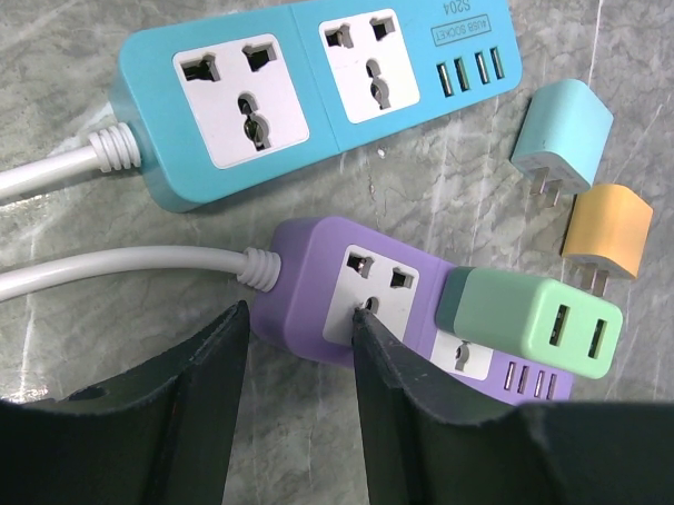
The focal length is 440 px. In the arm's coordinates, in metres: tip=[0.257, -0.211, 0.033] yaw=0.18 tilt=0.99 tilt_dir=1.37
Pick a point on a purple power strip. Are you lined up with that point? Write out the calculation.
Purple power strip: at (289, 314)
Spot straight below the gripper: (299, 315)
Offset right in the picture ≈ -0.008 m
Offset up in the picture ≈ 0.001 m
Picture right, in the arm's axes = (cos(yaw), sin(yaw)) = (cos(0.18), sin(0.18)) = (0.984, 0.179)
Picture up, in the arm's axes = (-sin(yaw), cos(yaw)) = (-0.179, 0.984)
Move = offset right × picture right + offset up × picture up = -0.008 × (0.984, 0.179) + 0.001 × (-0.179, 0.984) = (-0.008, 0.000) m
Goal = tip + move = (0.257, -0.211) + (-0.008, 0.000) = (0.249, -0.211) m
Length of the move = √((-0.008)² + 0.000²) = 0.008 m
Lined up (within 0.02 m)? 0.008 < 0.02, so yes
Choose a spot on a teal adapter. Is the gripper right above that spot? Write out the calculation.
Teal adapter: at (564, 134)
Spot straight below the gripper: (299, 315)
Offset right in the picture ≈ 0.136 m
Offset up in the picture ≈ 0.082 m
Picture right, in the arm's axes = (cos(yaw), sin(yaw)) = (cos(0.18), sin(0.18)) = (0.984, 0.179)
Picture up, in the arm's axes = (-sin(yaw), cos(yaw)) = (-0.179, 0.984)
Move = offset right × picture right + offset up × picture up = 0.136 × (0.984, 0.179) + 0.082 × (-0.179, 0.984) = (0.119, 0.105) m
Goal = tip + move = (0.257, -0.211) + (0.119, 0.105) = (0.376, -0.106) m
Length of the move = √(0.119² + 0.105²) = 0.159 m
Lined up (within 0.02 m)? 0.159 ≥ 0.02, so no
